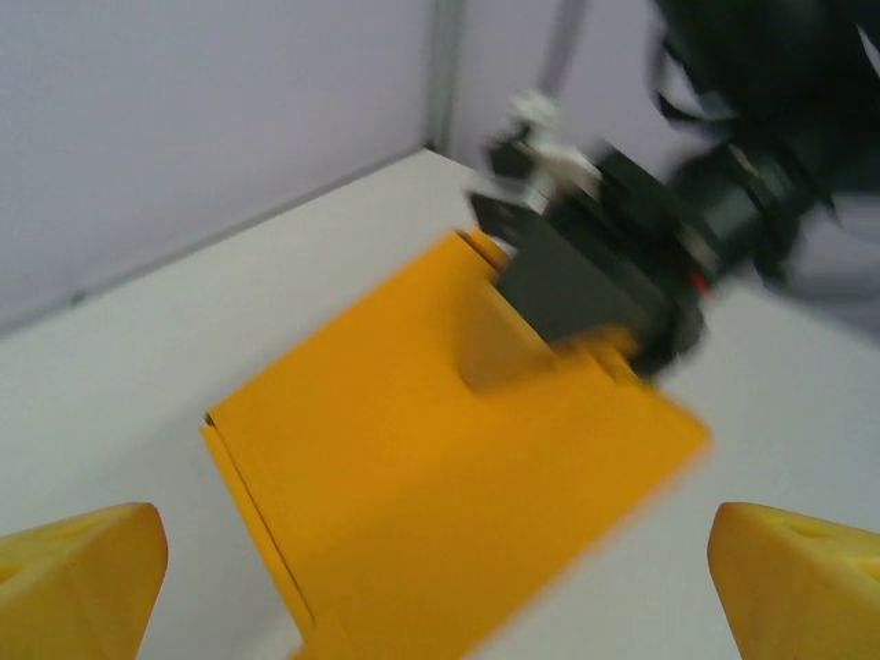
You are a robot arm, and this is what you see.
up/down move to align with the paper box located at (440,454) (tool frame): down: 5.4 cm
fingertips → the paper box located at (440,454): 10.1 cm
